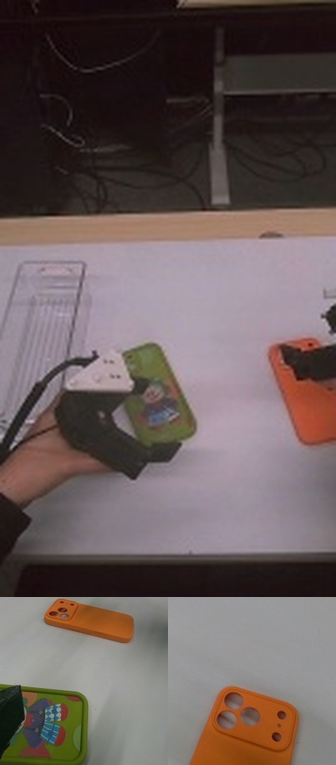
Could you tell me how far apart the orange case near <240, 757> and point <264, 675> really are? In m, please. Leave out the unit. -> 0.086
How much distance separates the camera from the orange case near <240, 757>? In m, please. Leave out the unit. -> 0.173
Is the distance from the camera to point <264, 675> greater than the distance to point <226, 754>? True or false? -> True.
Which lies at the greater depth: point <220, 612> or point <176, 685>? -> point <220, 612>
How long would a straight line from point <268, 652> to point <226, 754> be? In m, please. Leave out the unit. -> 0.117
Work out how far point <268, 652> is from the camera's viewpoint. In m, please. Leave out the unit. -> 0.240
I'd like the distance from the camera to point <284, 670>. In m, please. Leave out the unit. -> 0.230
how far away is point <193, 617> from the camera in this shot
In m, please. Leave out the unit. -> 0.258
